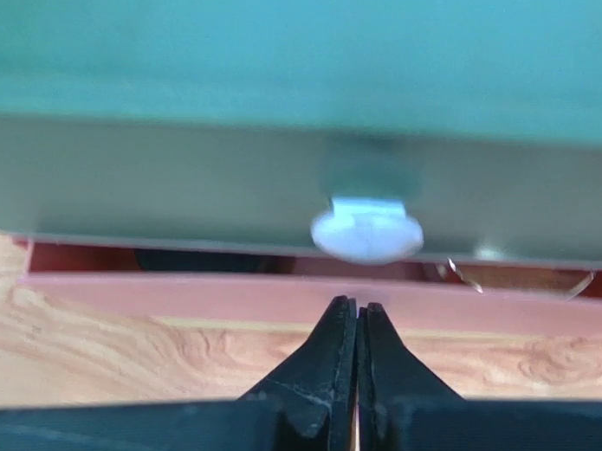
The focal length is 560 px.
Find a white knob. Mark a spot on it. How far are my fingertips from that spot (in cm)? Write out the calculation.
Where the fingertips would meet: pixel (360, 317), depth ~ 14.9 cm
White knob: pixel (366, 232), depth ~ 11.2 cm
Ahead = object depth - fingertip depth = 11.2 - 14.9 = -3.7 cm
Right of the fingertips ~ 0.1 cm
Down from the fingertips ~ -2.1 cm
Distance = sqrt(ahead**2 + right**2 + down**2) = sqrt((-3.7)**2 + 0.1**2 + (-2.1)**2) = 4.3 cm
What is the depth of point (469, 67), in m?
0.090
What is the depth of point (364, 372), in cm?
9.6
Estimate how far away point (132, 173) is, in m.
0.100
